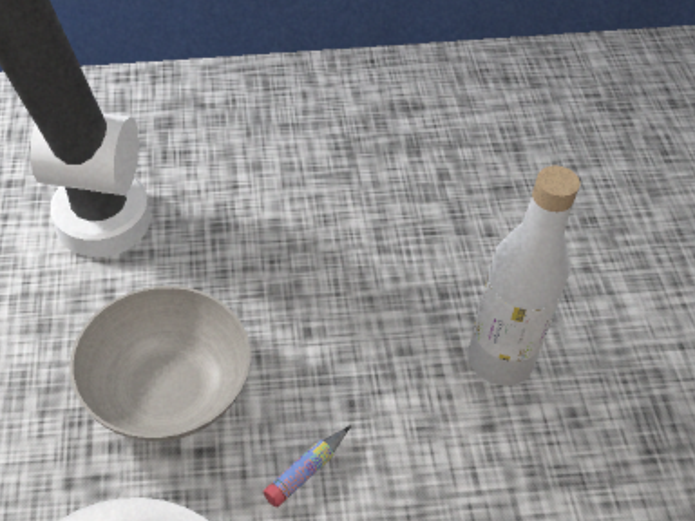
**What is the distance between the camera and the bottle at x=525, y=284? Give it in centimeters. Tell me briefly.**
Roughly 73.5cm from the viewpoint.

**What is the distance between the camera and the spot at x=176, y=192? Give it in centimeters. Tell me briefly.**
Roughly 97.3cm from the viewpoint.

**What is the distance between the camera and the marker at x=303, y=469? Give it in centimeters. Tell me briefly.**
Roughly 76.2cm from the viewpoint.

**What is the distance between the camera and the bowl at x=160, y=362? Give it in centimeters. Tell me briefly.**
Roughly 83.4cm from the viewpoint.

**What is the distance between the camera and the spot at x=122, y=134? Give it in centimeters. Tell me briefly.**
Roughly 83.6cm from the viewpoint.

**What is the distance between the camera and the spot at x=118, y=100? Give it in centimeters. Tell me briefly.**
Roughly 106.0cm from the viewpoint.

